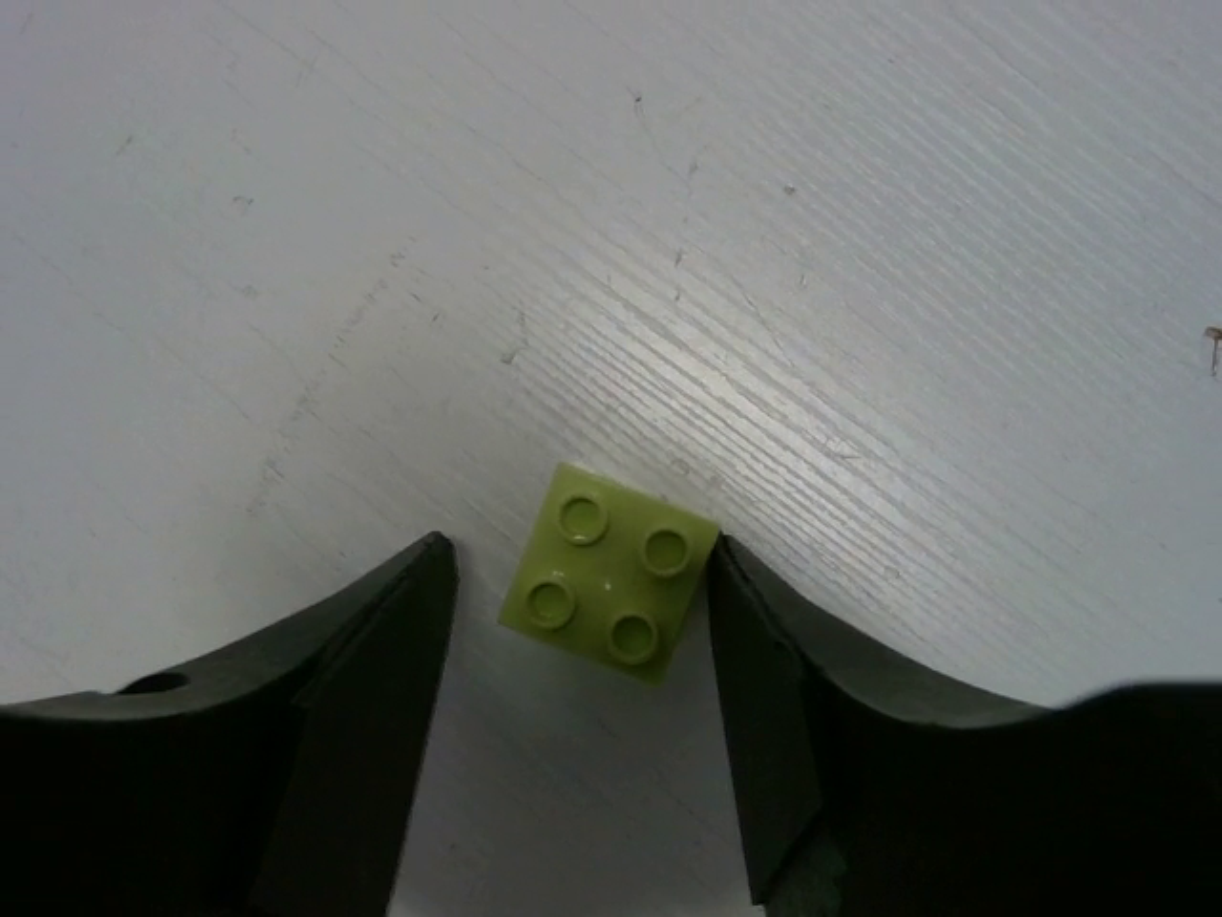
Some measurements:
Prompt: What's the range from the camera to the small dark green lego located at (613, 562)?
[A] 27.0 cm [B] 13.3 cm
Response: [B] 13.3 cm

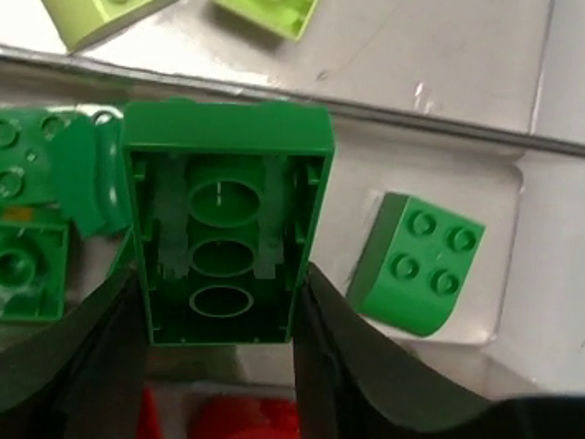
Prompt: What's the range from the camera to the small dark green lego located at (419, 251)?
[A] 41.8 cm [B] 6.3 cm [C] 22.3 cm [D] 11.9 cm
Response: [C] 22.3 cm

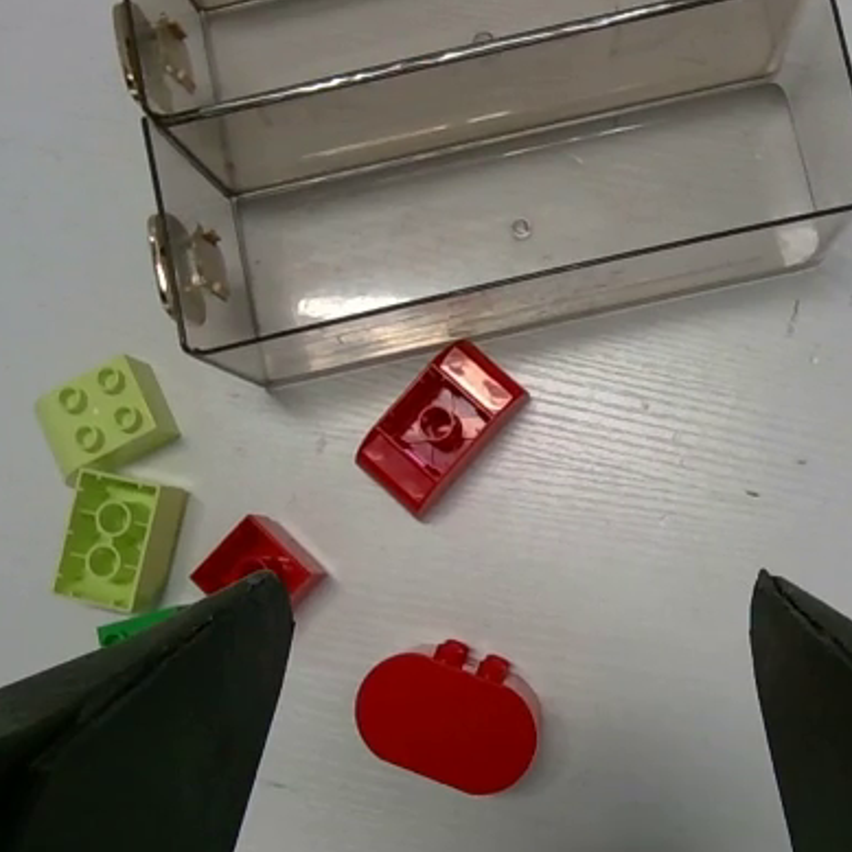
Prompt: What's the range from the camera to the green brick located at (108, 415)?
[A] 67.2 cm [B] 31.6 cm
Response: [B] 31.6 cm

